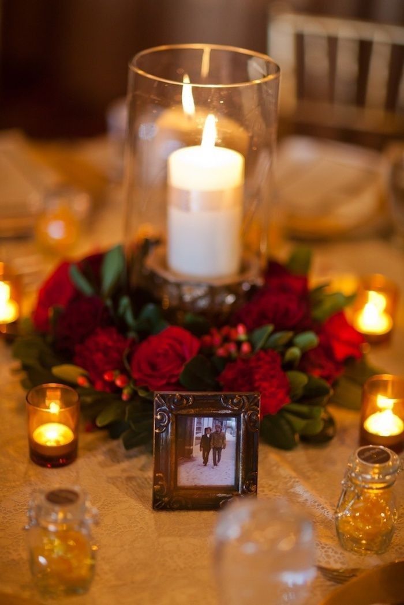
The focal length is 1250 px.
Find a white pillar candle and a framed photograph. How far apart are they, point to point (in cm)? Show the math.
White pillar candle: at (205, 207), depth ≈ 127.2 cm
Framed photograph: at (205, 449), depth ≈ 112.2 cm
Difference in the image plane ≈ 22.9 cm
Depth difference = 127.2 − 112.2 = 15.0 cm
Distance = √(difference in the image plane² + depth difference²) = √(22.9² + 15.0²) = 27.4 cm
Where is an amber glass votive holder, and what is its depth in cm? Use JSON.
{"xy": [52, 424], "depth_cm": 119.3}
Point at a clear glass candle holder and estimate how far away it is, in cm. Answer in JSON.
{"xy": [199, 171], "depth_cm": 125.7}
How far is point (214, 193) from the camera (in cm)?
126.6
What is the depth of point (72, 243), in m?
1.635
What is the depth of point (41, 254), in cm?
161.9
